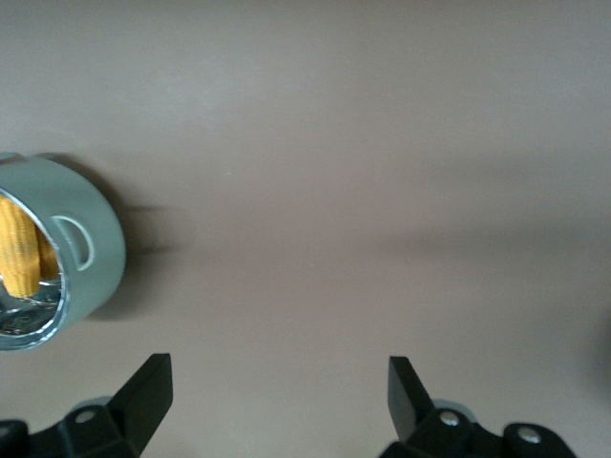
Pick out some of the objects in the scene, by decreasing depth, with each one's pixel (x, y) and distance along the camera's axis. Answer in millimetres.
1. yellow corn cob: [49, 266]; 526 mm
2. yellow corn cob: [19, 254]; 496 mm
3. light green pot: [85, 234]; 458 mm

